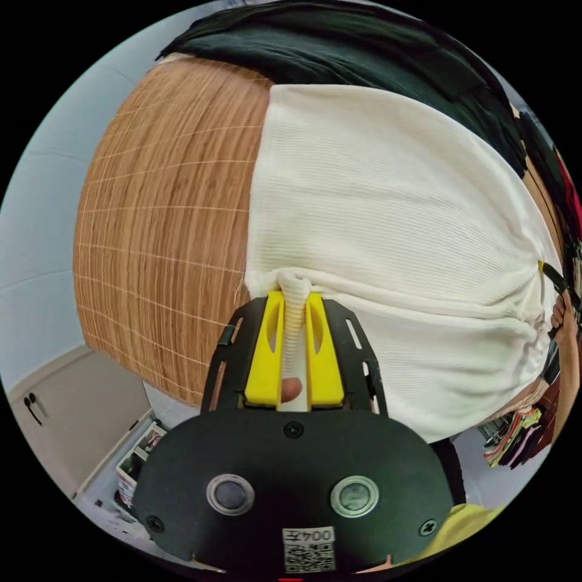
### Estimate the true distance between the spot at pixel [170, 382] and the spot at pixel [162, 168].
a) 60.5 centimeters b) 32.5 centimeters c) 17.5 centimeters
b

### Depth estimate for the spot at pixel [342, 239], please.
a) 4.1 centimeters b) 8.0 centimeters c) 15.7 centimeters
c

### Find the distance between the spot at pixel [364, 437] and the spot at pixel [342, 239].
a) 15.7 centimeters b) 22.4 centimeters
a

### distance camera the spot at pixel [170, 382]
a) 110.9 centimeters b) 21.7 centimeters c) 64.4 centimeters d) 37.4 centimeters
b

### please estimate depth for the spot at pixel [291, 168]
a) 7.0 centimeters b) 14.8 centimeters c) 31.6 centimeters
b

